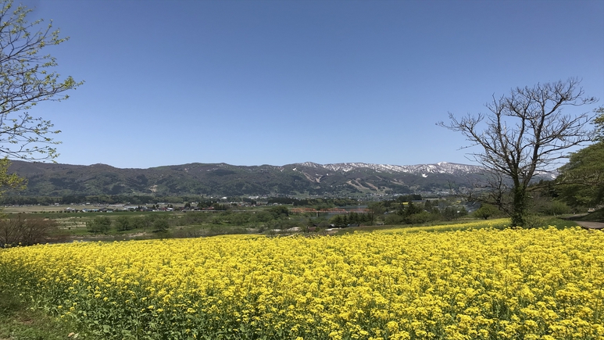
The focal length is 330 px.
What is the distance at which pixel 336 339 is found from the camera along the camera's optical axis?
513cm

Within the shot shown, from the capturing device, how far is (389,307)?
6.37 meters

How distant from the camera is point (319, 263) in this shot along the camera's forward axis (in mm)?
10062

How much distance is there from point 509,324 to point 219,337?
16.9 feet

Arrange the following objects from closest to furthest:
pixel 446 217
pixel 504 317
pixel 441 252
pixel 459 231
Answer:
pixel 504 317
pixel 441 252
pixel 459 231
pixel 446 217

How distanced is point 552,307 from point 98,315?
34.2 ft

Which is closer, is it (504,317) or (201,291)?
(504,317)

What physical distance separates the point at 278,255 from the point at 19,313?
8.34 meters

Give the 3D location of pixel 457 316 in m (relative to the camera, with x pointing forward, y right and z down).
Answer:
(6.02, 2.83, 2.68)

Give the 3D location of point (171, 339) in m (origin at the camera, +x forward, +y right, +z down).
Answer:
(7.11, -2.81, 3.65)

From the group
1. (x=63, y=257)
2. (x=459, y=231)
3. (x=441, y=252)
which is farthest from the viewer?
(x=459, y=231)

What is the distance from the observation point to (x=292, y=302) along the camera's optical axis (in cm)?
705

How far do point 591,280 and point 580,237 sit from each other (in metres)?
6.91

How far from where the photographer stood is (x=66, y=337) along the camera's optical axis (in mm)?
8523

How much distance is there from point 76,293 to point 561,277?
1322 centimetres

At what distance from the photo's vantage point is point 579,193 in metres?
44.8

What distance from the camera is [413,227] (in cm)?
3888

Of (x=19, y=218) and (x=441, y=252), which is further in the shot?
(x=19, y=218)

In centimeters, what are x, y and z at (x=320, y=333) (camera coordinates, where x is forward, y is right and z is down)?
(581, 33, 287)

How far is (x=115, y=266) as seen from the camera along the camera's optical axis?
11016mm

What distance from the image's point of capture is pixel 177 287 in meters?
8.35

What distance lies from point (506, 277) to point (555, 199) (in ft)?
217
